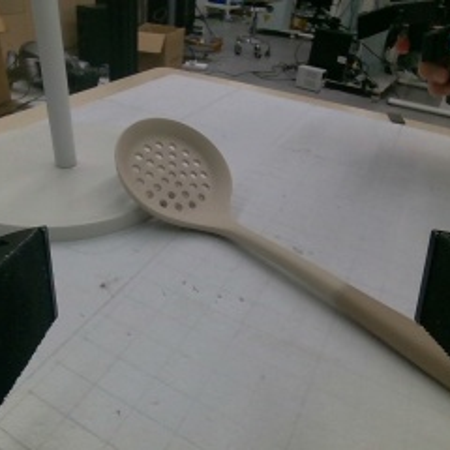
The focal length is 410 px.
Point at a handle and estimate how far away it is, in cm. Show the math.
Location: (405, 336)
Edge pixels: (370, 331), (387, 306)
Span in pixels = sqrt((387 - 370)**2 + (331 - 306)**2) = 30 px
Physical span ~ 1.8 cm
Depth = focal length * physical span / span in pixels = 410 * 1.8 / 30 = 24.6 cm
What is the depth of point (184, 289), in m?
0.266
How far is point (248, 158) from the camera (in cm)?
45.2
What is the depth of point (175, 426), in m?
0.188
